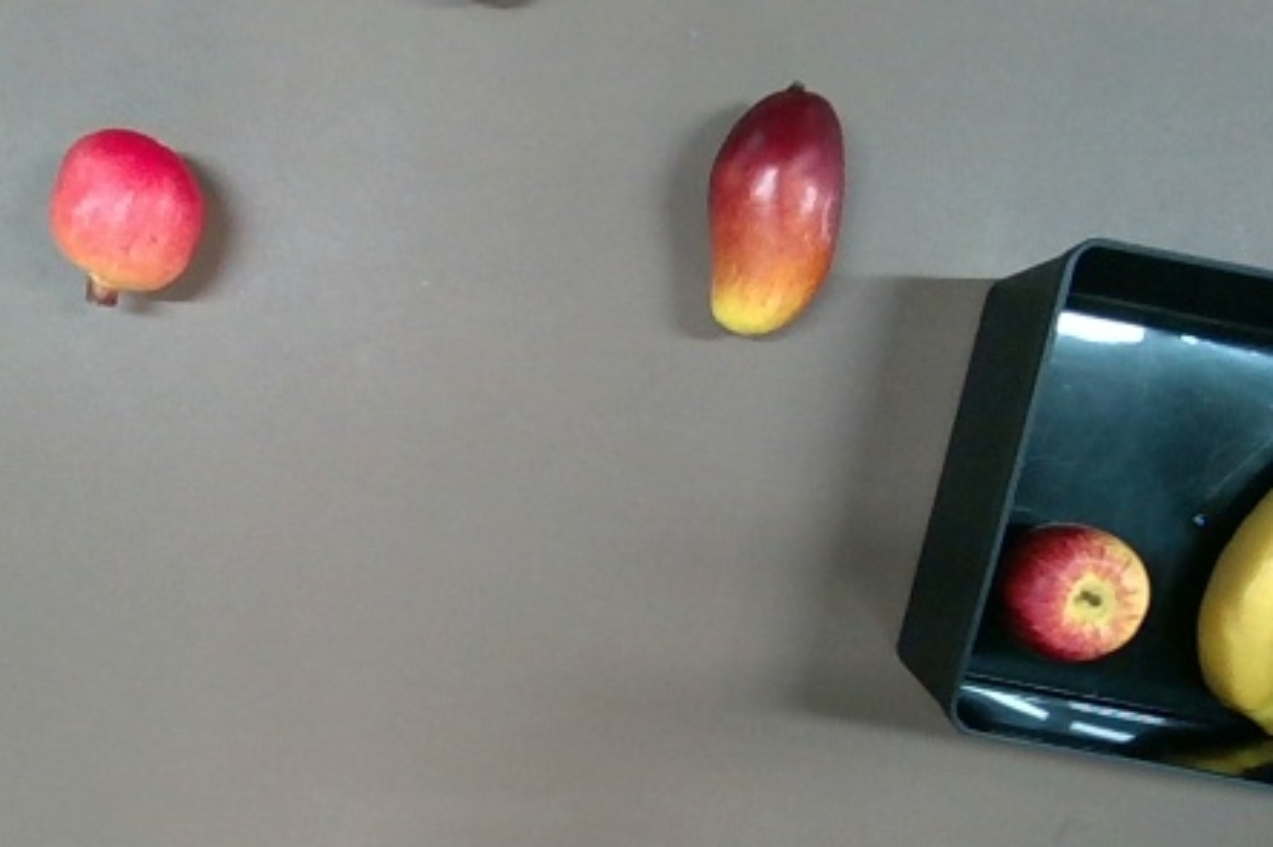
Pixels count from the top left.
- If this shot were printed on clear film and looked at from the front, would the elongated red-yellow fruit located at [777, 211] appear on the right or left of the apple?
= left
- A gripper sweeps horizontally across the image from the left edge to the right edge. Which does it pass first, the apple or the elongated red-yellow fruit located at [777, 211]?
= the elongated red-yellow fruit
